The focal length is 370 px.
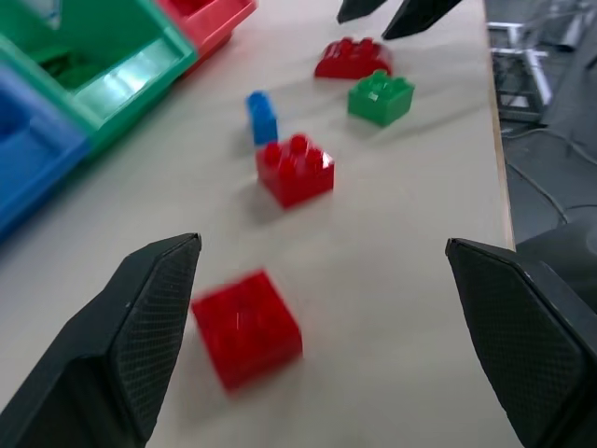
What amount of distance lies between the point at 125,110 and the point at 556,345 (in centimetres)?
23.9

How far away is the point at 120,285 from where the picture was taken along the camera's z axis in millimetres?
68

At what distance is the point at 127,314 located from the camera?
6.2 centimetres

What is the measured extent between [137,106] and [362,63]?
16.8 cm

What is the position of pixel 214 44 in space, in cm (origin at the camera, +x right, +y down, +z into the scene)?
(-6.9, -15.0, 30.2)

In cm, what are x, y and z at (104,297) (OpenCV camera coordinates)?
(-3.5, 1.3, 6.6)

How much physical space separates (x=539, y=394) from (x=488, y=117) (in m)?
0.223

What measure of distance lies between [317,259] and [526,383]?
11.0cm

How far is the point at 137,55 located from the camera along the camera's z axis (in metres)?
0.247

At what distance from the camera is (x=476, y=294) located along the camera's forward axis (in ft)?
0.287

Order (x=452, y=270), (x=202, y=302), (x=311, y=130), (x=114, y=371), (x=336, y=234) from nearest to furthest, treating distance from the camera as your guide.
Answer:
(x=114, y=371)
(x=452, y=270)
(x=202, y=302)
(x=336, y=234)
(x=311, y=130)

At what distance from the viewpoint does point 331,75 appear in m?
0.294

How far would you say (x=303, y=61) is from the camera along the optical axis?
316 millimetres

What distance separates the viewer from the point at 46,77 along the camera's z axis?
0.196 meters

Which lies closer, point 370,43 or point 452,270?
point 452,270

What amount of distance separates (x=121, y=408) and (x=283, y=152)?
0.161m

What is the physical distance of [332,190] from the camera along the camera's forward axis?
20.5 cm

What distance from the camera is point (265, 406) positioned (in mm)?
126

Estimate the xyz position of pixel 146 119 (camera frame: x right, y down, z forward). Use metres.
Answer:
(-0.109, -0.077, 0.265)

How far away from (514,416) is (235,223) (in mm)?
146

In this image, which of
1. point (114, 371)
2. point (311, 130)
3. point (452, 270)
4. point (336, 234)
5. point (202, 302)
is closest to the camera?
point (114, 371)

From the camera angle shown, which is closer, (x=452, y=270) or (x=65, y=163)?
(x=452, y=270)
